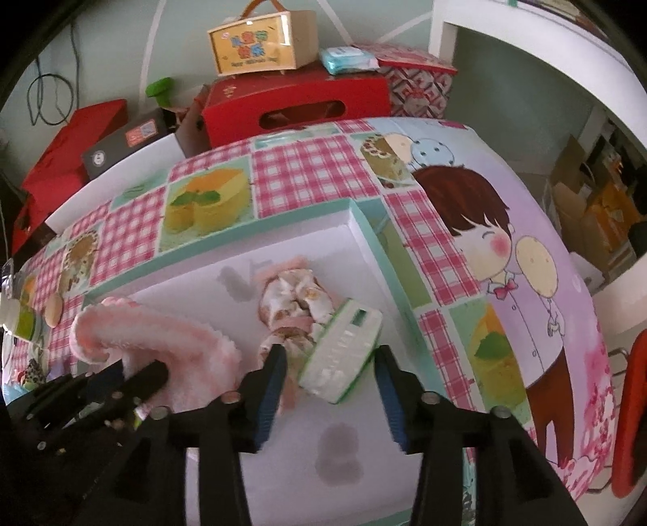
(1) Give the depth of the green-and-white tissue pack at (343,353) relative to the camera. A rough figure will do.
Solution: Roughly 11 cm.
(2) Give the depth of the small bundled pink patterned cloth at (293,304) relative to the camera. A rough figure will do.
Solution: Roughly 15 cm.
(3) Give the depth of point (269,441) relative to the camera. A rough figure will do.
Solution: Roughly 14 cm.
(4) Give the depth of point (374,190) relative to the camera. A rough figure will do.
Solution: Roughly 23 cm.
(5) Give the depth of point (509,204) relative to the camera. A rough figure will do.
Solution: Roughly 21 cm.
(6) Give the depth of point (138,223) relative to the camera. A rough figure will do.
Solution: Roughly 23 cm.
